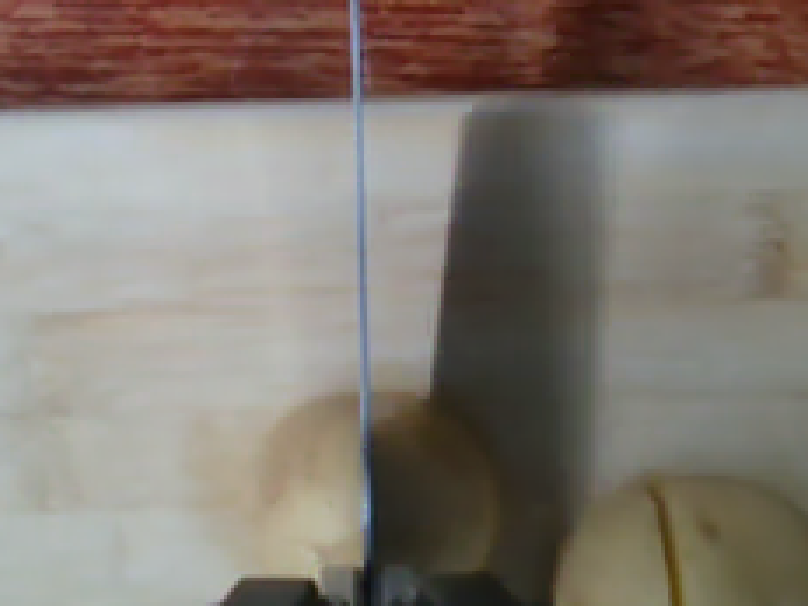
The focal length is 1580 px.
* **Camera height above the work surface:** 0.313 m
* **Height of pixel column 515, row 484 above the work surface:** 0.018 m
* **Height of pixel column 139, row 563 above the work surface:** 0.018 m
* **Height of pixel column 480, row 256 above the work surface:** 0.017 m
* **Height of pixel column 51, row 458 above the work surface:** 0.018 m
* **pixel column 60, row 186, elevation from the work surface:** 0.017 m
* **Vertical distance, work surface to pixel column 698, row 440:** 0.018 m
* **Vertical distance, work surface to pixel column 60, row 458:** 0.018 m
